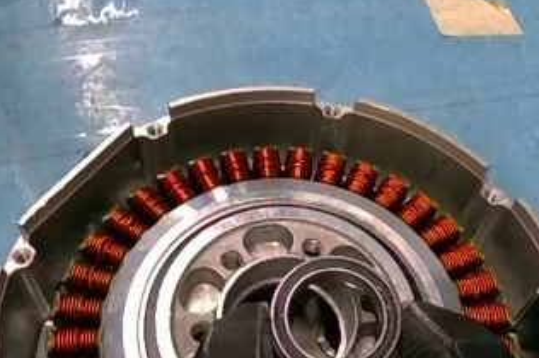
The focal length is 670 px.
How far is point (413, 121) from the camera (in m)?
0.123
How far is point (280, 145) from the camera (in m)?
0.124
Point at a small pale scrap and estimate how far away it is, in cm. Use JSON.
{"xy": [461, 12], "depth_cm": 19.7}
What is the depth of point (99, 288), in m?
0.110
